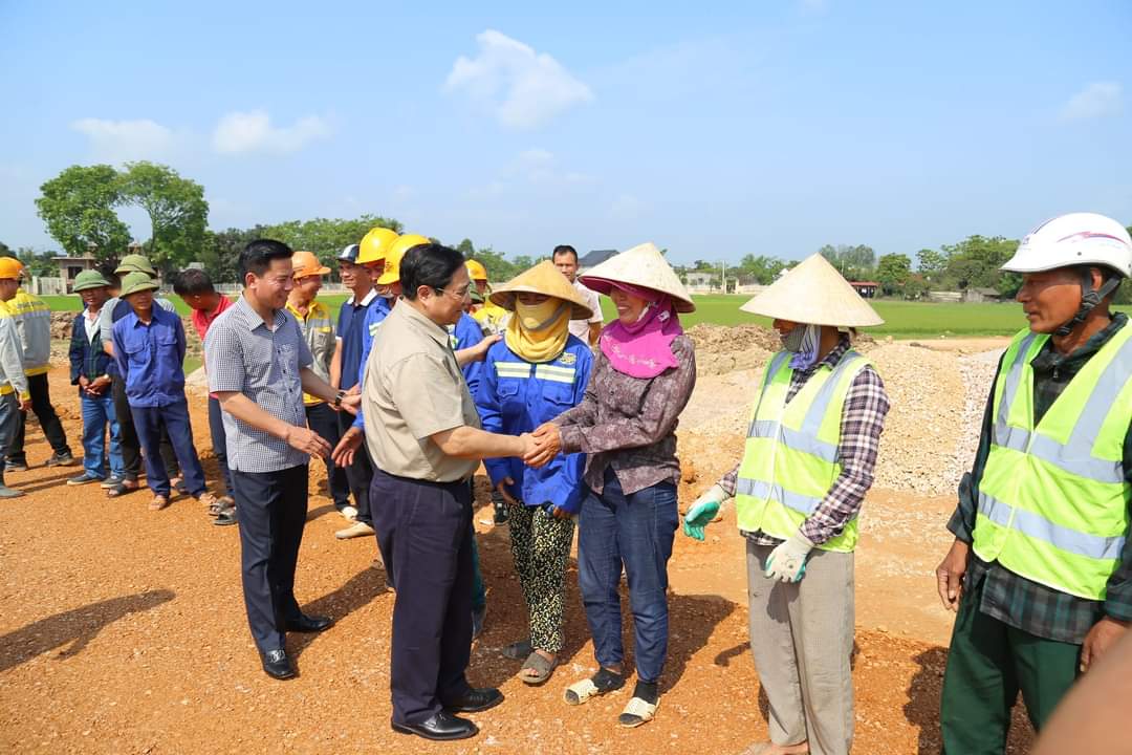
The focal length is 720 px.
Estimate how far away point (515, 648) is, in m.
4.242
